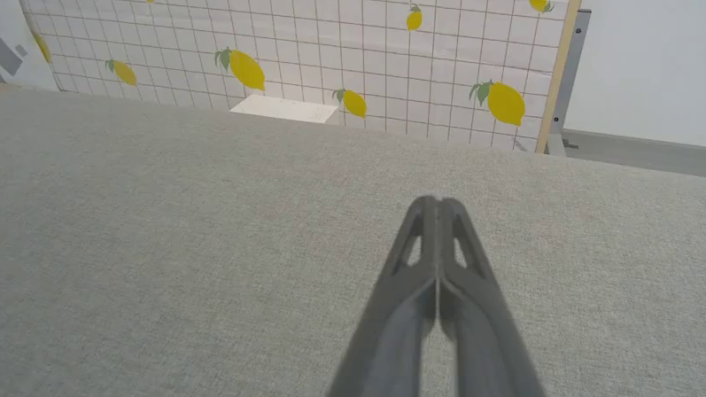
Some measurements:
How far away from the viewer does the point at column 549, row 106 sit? about 854mm
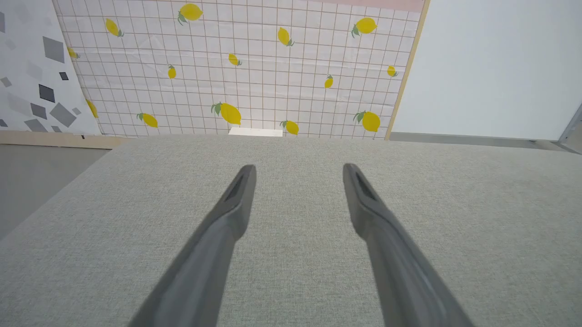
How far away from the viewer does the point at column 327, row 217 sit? about 247mm
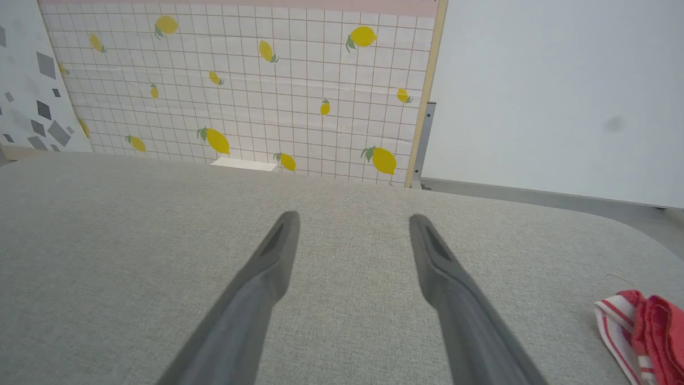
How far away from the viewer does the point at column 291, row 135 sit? about 946mm
